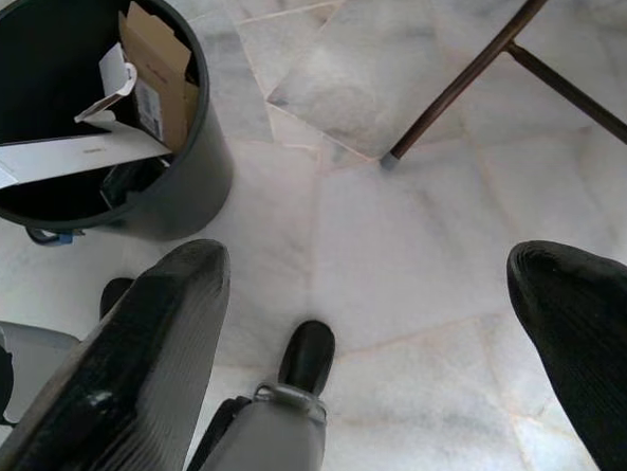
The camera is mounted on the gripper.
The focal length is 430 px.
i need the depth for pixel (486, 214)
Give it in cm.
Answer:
69.7 centimetres, roughly.
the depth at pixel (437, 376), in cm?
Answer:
Depth: 65.8 centimetres.
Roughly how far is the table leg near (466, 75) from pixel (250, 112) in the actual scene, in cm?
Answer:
35.6 centimetres
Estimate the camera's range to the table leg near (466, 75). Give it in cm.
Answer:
The depth is 66.7 centimetres.
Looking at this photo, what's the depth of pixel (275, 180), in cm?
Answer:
Roughly 70.6 centimetres.
